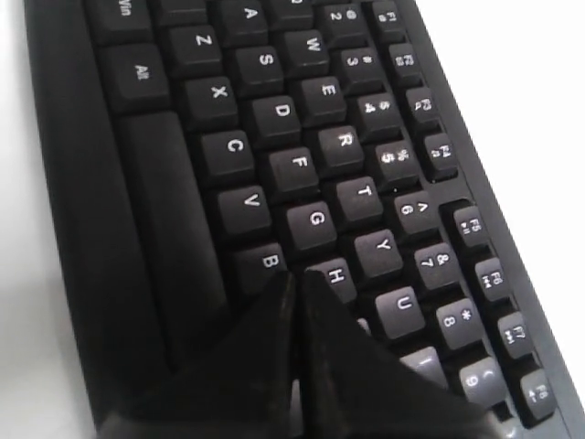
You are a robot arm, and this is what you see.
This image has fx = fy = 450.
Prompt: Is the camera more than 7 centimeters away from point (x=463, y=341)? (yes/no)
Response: Yes.

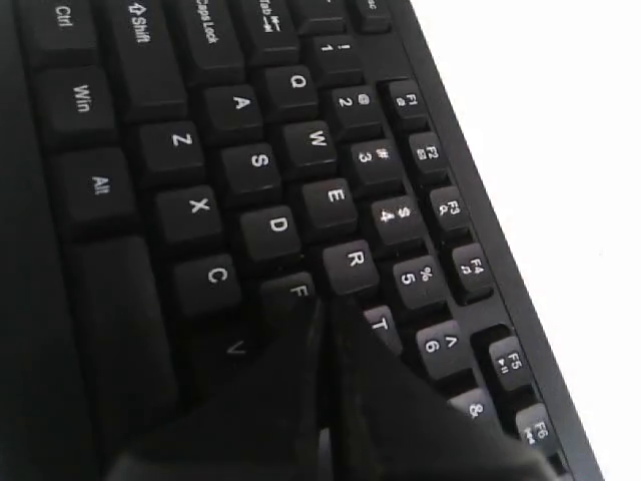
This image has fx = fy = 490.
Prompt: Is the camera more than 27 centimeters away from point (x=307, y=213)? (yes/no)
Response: No.

